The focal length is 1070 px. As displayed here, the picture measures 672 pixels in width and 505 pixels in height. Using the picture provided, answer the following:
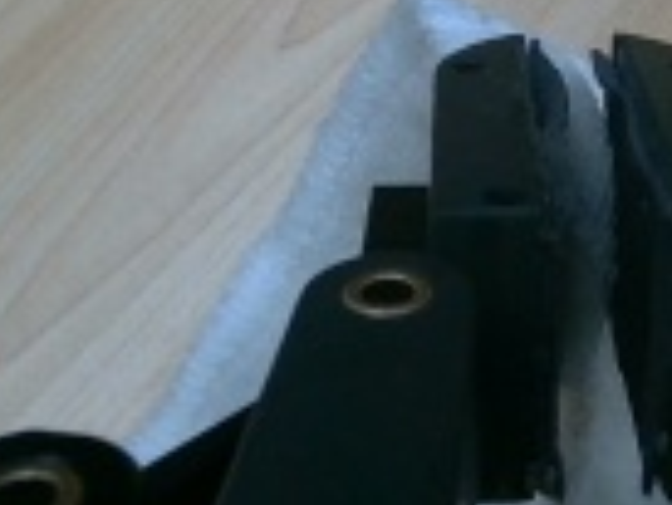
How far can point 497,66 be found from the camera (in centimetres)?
10.2

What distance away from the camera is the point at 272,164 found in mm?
187

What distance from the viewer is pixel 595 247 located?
0.100 metres

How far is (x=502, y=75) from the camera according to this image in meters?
0.100

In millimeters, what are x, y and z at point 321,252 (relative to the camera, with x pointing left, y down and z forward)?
(2, 0, 174)

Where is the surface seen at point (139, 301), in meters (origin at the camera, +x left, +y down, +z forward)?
(0.031, 0.007, 0.180)

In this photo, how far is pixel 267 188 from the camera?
185mm

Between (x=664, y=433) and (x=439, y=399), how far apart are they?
0.029 meters

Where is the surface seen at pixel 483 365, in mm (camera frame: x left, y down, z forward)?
(-12, 9, 83)

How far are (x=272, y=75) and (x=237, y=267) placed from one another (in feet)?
0.123

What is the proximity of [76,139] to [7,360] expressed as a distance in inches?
1.59

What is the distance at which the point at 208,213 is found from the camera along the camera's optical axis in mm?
185

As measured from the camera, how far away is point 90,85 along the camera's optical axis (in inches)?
7.87

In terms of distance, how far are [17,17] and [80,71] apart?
0.019 metres

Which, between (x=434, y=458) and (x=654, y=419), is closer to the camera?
(x=434, y=458)

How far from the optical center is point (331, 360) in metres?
0.070

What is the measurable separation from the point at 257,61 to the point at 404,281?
126 mm

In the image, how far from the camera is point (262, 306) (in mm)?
172
